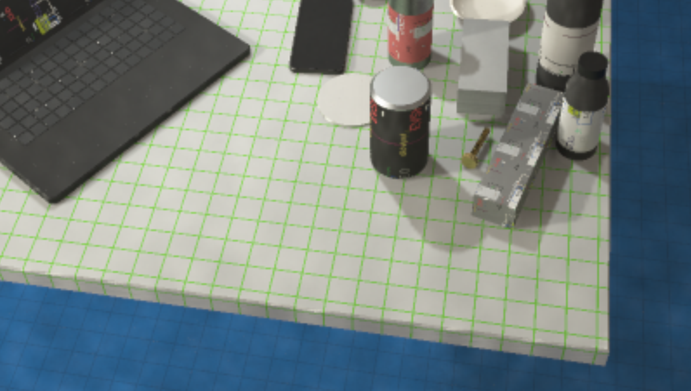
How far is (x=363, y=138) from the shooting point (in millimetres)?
1288

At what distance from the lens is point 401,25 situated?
1.296 metres

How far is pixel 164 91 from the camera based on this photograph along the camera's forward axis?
1.327m

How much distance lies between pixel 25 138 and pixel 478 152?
533mm

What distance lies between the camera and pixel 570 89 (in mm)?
1193

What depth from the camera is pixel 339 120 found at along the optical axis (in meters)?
1.301

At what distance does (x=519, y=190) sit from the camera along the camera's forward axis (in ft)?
3.900

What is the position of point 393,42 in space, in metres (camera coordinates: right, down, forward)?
(0.058, -0.185, 1.328)

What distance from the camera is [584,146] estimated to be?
1.241 meters

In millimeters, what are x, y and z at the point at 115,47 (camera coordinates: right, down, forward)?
(-293, -188, 1375)

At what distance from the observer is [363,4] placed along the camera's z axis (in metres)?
1.433
